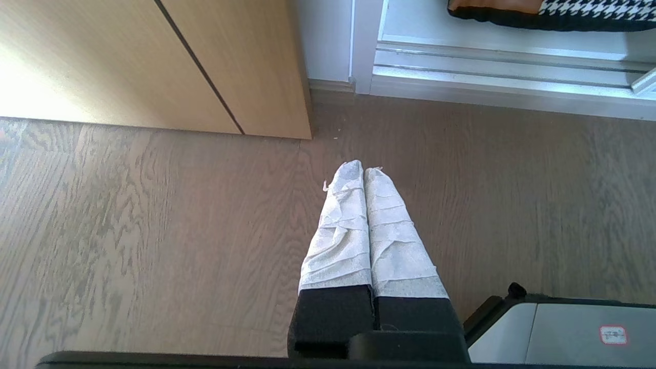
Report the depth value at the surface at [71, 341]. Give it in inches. 27.4 inches
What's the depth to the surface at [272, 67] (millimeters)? 521 millimeters
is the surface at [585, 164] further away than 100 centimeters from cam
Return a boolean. False
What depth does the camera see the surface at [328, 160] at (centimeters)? 79.4 centimeters
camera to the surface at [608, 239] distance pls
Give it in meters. 0.740 meters
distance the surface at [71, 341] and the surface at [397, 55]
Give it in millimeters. 947 millimeters
